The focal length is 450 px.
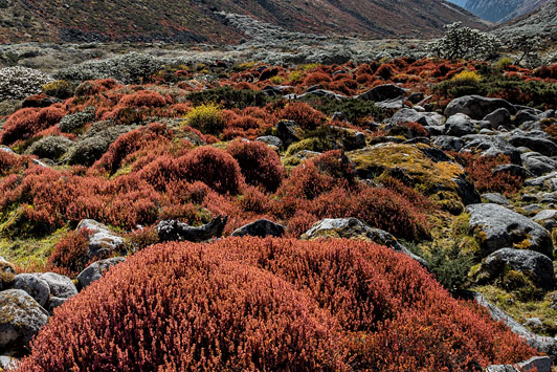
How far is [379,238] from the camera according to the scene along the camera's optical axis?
7.66m

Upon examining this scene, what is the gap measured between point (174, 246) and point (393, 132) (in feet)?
35.6

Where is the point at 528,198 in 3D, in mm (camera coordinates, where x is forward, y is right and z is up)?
(11023, 5182, -167)

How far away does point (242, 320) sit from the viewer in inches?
175

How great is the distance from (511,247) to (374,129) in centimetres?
792

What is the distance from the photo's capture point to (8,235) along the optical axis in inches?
338

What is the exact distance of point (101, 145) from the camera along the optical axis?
13.3m

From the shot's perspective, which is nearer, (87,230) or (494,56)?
(87,230)

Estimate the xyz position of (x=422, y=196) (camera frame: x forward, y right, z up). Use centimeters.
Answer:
(1014, 283, -14)

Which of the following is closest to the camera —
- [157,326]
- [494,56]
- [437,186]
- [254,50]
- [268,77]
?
[157,326]

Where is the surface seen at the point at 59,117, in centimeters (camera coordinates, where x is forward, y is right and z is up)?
(1738, -931, 286)

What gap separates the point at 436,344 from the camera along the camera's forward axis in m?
5.11

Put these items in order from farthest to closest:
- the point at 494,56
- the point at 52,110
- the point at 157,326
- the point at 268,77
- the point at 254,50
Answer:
the point at 254,50 → the point at 494,56 → the point at 268,77 → the point at 52,110 → the point at 157,326

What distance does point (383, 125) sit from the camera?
1603 centimetres

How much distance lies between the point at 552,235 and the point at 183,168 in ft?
23.4

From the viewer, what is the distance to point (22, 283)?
5.77 m

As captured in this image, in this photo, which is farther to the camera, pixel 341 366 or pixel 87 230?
pixel 87 230

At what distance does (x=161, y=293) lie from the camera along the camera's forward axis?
4634mm

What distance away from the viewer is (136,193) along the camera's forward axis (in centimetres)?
934

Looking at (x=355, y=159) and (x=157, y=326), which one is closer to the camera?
(x=157, y=326)

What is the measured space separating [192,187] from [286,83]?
17029 millimetres

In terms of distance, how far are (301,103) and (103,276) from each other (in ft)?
39.2

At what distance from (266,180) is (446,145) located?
6.02 metres
